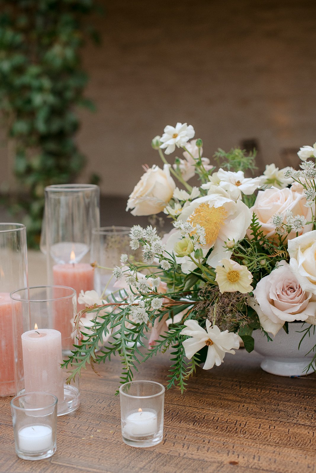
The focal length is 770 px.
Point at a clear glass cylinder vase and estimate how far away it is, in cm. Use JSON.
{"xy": [45, 342], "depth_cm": 98.0}
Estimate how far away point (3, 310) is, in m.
1.07
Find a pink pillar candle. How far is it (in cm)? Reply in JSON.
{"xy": [42, 361], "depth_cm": 98.0}
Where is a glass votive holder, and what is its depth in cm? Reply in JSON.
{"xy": [34, 425], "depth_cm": 89.3}
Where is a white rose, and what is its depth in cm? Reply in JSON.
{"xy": [280, 207], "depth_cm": 105.7}
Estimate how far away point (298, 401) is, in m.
1.03
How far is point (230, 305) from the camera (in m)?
1.00
